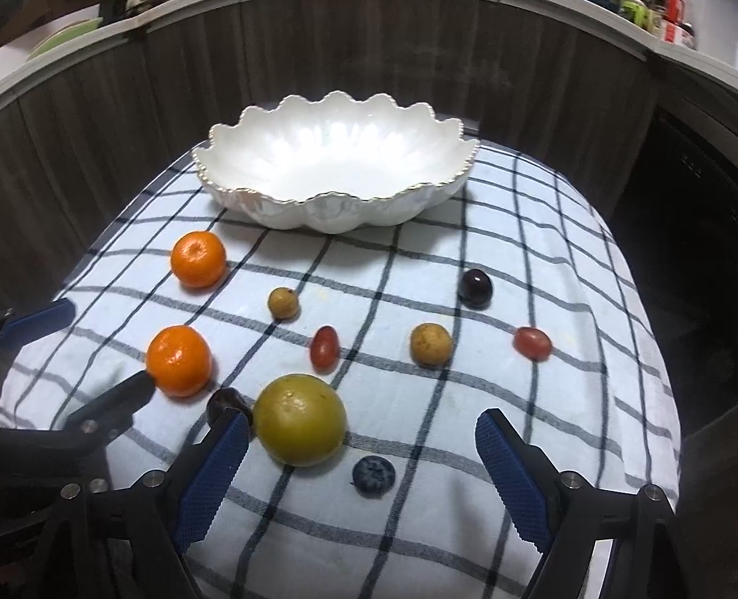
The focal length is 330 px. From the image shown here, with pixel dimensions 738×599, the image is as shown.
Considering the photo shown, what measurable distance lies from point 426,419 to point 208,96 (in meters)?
0.986

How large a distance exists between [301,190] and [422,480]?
0.288 m

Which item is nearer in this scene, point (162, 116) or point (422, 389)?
point (422, 389)

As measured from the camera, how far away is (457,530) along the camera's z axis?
0.134 m

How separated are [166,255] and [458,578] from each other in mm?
336

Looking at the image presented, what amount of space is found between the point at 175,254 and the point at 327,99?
0.997 feet

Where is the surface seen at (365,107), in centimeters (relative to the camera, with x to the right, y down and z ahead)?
(-0.3, -25.9, 38.7)

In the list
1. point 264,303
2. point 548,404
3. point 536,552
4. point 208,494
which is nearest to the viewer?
point 208,494

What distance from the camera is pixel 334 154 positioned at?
0.386m

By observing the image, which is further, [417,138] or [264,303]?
[417,138]

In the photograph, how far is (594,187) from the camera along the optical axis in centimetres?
66.8

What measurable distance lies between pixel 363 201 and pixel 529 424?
0.593ft

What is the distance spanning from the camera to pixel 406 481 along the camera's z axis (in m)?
0.154

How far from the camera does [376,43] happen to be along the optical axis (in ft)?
1.858

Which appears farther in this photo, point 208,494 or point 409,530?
point 409,530

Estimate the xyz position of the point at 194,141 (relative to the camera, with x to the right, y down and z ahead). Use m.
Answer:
(-0.551, -0.517, 0.855)

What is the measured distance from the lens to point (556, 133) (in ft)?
1.998

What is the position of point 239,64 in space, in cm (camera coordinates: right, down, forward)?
(-33.0, -62.2, 64.3)

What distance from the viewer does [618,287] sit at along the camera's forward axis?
0.815ft

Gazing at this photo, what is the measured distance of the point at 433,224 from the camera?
0.989 ft

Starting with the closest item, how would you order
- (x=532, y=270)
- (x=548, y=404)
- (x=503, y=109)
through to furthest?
(x=548, y=404) < (x=532, y=270) < (x=503, y=109)

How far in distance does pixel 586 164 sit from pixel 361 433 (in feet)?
2.705

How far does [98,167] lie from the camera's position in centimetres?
62.9
